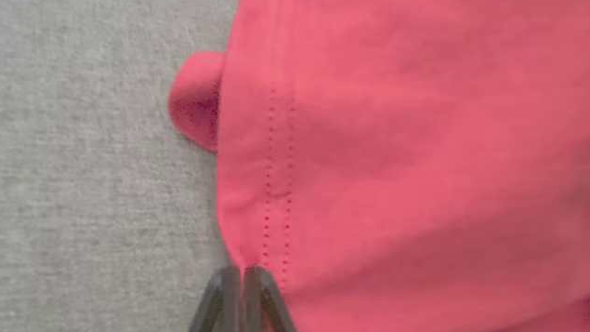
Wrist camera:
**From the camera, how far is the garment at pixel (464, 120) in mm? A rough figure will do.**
The depth is 120 mm.

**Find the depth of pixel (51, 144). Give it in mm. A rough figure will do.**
It's about 107 mm away.

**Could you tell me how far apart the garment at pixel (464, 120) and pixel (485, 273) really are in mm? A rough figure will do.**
Roughly 38 mm in a straight line.

